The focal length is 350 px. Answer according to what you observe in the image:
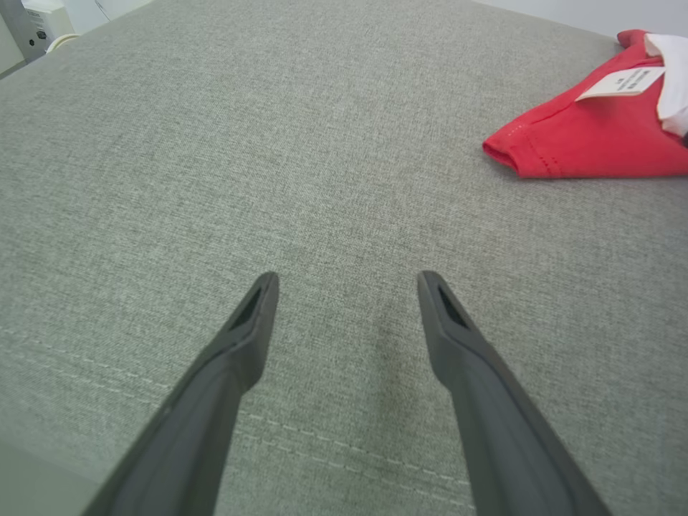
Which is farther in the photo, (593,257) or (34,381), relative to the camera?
(593,257)

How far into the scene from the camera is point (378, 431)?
0.114 metres

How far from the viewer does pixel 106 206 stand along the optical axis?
147 millimetres

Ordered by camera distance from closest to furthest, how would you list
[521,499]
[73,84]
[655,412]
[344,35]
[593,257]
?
[521,499], [655,412], [593,257], [73,84], [344,35]

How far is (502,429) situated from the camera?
60 millimetres

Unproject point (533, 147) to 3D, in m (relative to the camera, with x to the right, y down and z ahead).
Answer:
(0.089, -0.052, 0.163)

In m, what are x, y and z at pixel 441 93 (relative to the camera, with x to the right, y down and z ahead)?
(0.056, -0.095, 0.202)

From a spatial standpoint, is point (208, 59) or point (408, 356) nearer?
point (408, 356)

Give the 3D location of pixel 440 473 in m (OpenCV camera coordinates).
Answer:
(0.032, 0.071, 0.109)

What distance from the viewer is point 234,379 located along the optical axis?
75mm

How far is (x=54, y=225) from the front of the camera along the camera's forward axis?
14.2 centimetres

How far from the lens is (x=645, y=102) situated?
0.184 metres

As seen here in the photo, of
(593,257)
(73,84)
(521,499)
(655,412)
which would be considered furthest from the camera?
(73,84)

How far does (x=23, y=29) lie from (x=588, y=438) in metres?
0.979

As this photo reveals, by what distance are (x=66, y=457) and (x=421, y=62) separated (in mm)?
275

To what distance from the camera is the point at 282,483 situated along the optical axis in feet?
0.356

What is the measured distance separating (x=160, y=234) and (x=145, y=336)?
1.66 inches

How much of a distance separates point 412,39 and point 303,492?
0.898ft

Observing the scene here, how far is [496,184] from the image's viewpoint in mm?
164

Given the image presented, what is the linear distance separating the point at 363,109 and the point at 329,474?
0.171 meters

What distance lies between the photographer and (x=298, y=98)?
189 millimetres

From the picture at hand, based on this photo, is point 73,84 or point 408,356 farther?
point 73,84

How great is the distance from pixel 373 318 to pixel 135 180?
12.2cm
